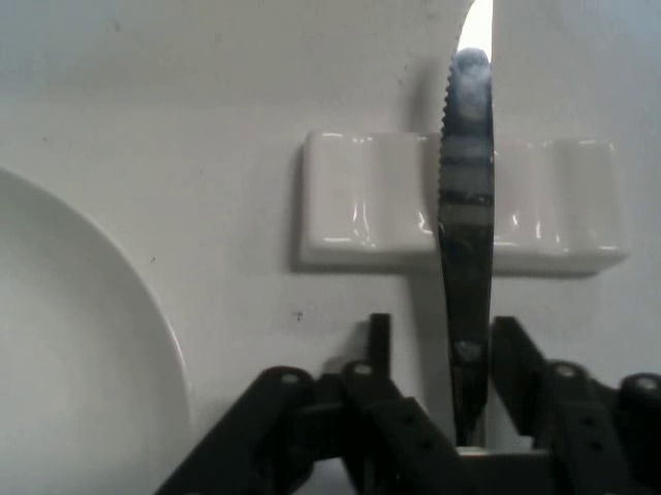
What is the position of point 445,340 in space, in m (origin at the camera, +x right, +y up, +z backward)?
(0.039, -0.032, -0.213)

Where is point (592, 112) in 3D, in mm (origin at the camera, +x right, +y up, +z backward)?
(96, 49, -232)

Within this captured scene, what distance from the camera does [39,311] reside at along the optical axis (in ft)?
0.659

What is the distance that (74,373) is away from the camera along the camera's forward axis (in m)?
0.199

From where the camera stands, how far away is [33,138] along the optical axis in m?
0.215

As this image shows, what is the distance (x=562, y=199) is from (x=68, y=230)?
0.513 ft

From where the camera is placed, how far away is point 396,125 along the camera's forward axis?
0.742ft

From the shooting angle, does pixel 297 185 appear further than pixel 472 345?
Yes

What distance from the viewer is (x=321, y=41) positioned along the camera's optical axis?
0.229 meters

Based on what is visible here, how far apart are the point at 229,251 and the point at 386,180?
0.058 m

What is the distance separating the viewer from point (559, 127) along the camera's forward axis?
230mm

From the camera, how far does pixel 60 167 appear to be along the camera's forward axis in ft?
0.702

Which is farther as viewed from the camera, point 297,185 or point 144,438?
point 297,185

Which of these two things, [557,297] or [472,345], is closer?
[472,345]

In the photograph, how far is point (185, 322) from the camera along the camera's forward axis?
0.682 feet

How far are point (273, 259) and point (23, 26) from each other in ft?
0.395

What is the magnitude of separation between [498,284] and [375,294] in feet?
0.142

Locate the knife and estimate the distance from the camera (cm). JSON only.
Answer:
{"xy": [467, 246], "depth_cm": 19.6}
